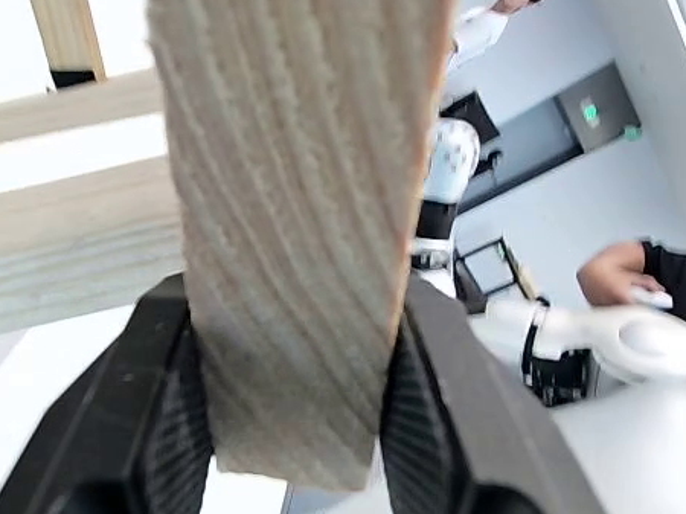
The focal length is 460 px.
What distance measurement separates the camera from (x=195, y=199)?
0.202ft

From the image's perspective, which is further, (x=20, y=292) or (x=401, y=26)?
(x=20, y=292)

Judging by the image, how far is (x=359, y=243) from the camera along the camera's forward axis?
0.206 ft

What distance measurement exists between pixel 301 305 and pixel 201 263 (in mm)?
16

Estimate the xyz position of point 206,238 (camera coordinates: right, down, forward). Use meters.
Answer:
(-0.019, -0.003, 0.063)

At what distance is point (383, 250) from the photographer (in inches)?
2.49

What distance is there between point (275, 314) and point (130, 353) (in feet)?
0.068

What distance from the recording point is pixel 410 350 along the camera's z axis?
0.065 meters

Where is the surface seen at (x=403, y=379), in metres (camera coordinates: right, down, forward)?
(0.008, 0.017, 0.066)

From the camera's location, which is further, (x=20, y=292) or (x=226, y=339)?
(x=20, y=292)

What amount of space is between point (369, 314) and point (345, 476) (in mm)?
33

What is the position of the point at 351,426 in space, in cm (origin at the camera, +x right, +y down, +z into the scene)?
(0.1, 2.8, 7.5)

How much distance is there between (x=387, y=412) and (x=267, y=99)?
0.050 meters

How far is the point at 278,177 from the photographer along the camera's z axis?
0.061m

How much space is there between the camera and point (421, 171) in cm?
6.2

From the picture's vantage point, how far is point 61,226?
0.355ft

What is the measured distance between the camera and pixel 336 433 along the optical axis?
7.6 cm

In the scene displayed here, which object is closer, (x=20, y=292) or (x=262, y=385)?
(x=262, y=385)

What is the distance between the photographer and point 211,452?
0.254 ft

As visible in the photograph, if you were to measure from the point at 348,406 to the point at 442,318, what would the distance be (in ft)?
0.067
